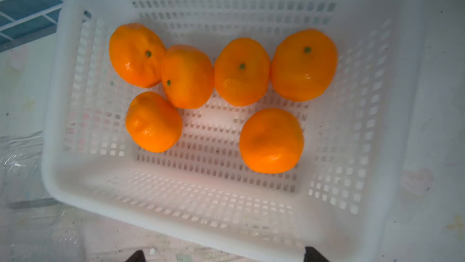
> In normalised coordinates running from -1 at the right edge to +1 at the left edge, is the orange at pixel <306, 55>'s horizontal coordinate positive or negative?
Options: positive | negative
negative
> For a grab at the centre of this view, which way would the grab be too far relative to the orange at pixel <306, 55>, left or right?
Options: right | left
left
